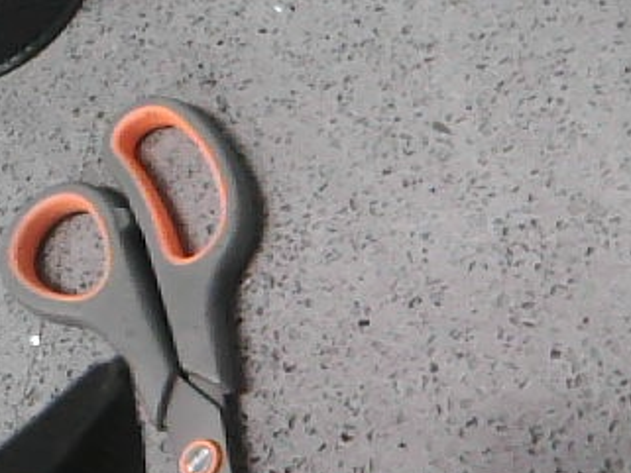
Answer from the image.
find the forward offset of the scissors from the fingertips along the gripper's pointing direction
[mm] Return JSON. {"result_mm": 146}
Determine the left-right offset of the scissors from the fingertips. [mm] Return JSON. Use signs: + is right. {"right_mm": -69}
